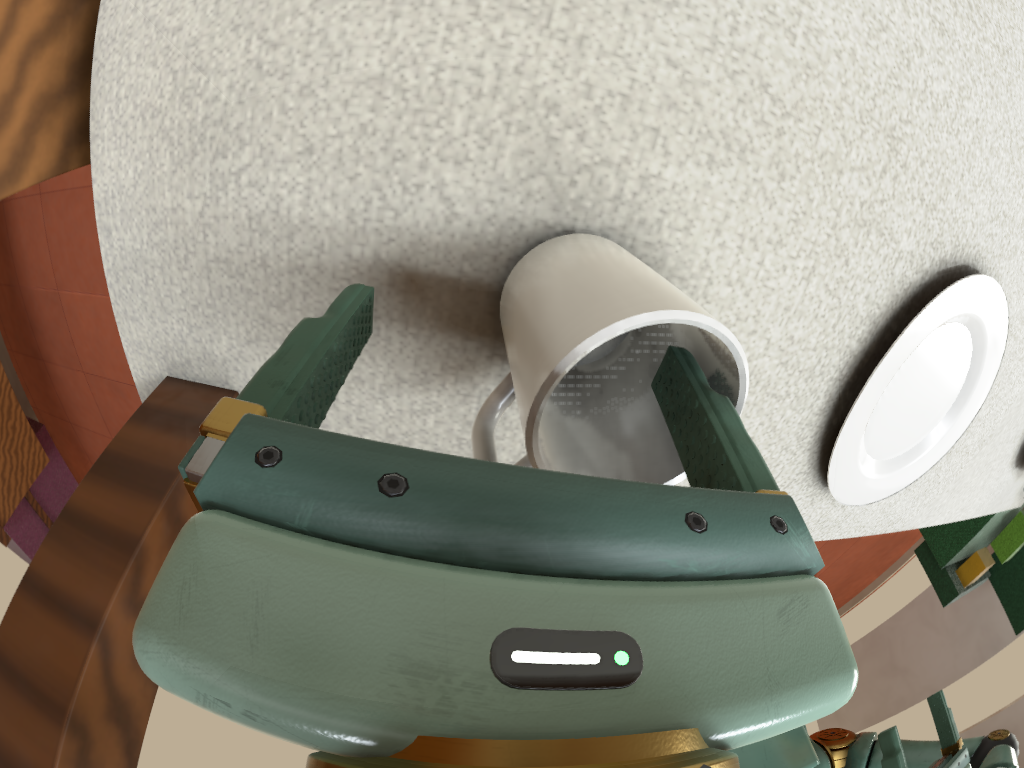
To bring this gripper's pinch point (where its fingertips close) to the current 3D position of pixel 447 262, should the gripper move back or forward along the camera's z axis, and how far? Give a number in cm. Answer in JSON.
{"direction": "forward", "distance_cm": 4.6}

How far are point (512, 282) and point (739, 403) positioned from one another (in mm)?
107

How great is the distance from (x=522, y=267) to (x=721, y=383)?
0.317 feet

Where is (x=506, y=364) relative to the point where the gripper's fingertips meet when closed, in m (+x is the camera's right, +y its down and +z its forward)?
(-0.007, 0.006, 0.082)

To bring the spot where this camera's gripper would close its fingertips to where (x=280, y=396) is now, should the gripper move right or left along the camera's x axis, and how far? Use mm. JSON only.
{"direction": "left", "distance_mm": 57}

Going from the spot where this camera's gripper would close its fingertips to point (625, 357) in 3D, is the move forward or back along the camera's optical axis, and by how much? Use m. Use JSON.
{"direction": "forward", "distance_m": 0.058}

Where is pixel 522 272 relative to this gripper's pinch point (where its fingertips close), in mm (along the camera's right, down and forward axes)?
(1, -31, 23)

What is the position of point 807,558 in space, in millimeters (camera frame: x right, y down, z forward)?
(56, 33, 60)

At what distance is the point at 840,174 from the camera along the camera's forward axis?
0.160m

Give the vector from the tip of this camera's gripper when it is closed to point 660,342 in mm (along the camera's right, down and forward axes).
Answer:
(66, -2, 35)

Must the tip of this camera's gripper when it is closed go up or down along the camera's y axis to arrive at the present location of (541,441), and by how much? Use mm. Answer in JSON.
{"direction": "down", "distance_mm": 38}

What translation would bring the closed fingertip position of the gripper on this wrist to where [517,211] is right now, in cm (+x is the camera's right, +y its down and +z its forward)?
(-0.1, -6.3, 3.2)

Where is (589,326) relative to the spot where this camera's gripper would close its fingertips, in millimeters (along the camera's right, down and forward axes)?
(18, 1, -39)

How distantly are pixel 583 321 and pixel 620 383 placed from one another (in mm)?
92

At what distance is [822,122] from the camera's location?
0.145 meters

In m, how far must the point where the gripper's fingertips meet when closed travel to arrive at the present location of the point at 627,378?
0.073

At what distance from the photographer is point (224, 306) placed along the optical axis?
0.674 feet

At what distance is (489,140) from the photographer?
163 millimetres

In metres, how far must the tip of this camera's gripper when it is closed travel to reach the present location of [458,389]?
0.100

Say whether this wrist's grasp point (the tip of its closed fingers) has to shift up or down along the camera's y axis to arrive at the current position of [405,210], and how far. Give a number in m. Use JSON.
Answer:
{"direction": "up", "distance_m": 0.065}
